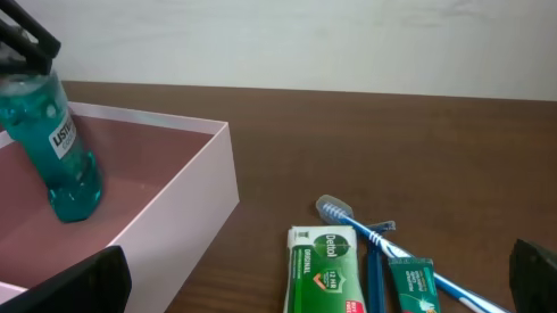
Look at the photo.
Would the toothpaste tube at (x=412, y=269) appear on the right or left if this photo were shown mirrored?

left

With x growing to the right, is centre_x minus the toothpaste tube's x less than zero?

yes

